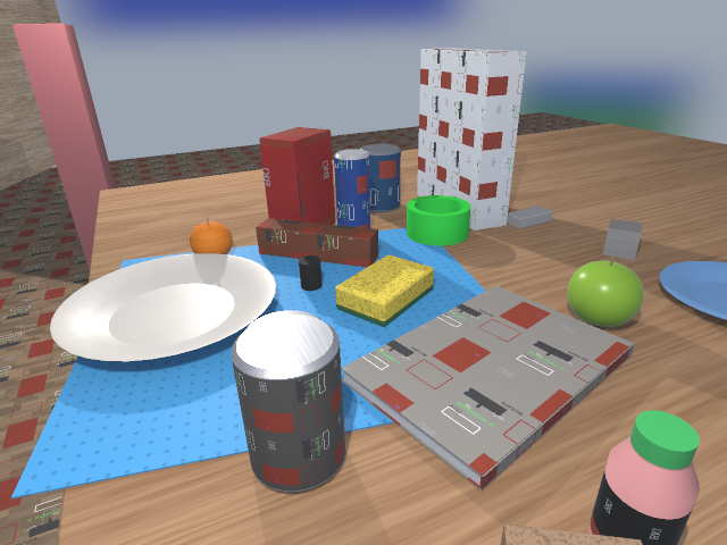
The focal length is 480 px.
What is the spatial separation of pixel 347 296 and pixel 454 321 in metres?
0.126

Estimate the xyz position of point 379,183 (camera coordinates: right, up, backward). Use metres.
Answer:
(0.029, 0.157, -0.853)

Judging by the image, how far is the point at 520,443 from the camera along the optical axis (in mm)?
369

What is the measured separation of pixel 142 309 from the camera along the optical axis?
583 millimetres

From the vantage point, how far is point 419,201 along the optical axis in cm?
78.7

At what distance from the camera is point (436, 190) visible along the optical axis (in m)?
0.886

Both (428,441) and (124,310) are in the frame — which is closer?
(428,441)

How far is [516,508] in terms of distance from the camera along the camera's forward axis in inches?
13.29

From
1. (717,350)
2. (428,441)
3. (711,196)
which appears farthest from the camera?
(711,196)

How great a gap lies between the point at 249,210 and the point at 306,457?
0.649 meters

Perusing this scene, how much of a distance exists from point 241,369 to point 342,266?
0.384 m

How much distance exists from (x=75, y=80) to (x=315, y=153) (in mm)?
1617

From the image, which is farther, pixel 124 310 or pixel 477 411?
pixel 124 310

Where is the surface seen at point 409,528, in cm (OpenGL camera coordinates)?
(3.1, -17.2, -32.6)

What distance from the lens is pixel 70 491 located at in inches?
14.14

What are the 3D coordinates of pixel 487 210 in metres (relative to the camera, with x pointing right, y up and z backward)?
(0.201, 0.100, -0.782)

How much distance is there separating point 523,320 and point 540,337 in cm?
3.3

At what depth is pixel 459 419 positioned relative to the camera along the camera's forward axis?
39.2cm

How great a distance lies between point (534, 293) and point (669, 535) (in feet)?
1.185

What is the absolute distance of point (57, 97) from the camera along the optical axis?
6.081ft

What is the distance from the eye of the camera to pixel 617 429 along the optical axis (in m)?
0.400

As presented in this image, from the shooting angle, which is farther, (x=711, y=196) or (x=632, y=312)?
(x=711, y=196)

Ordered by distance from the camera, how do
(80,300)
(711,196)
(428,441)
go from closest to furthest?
(428,441) < (80,300) < (711,196)
